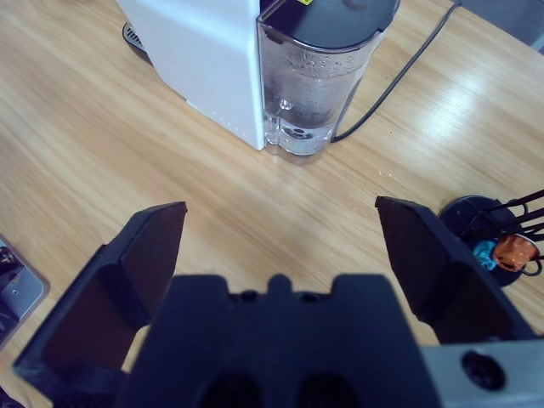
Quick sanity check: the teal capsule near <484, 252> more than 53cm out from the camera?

No.

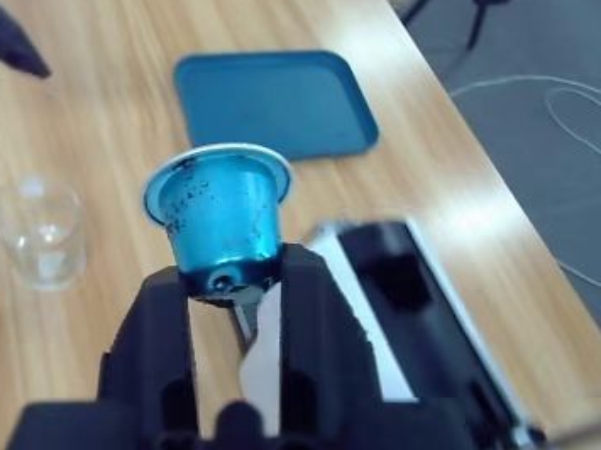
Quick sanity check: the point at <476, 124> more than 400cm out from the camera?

No.

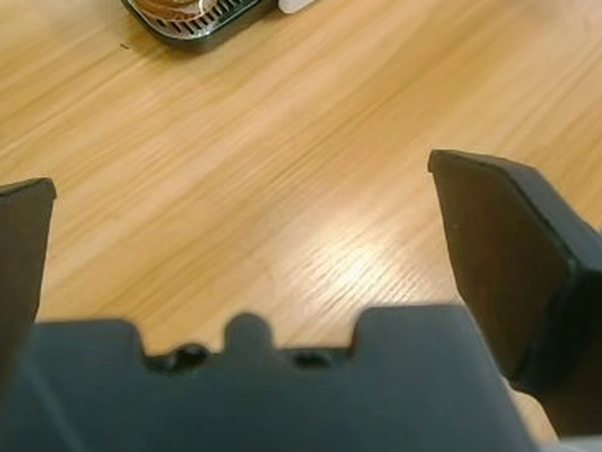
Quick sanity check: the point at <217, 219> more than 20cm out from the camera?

Yes.

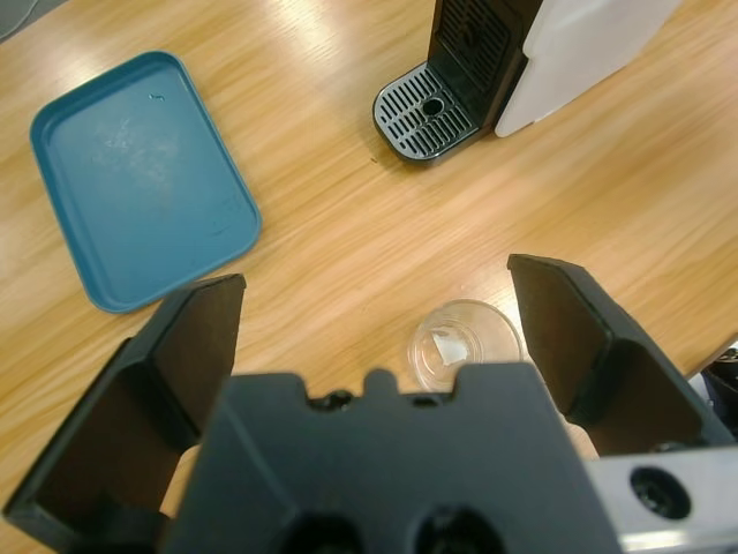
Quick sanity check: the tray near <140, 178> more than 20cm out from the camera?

Yes.

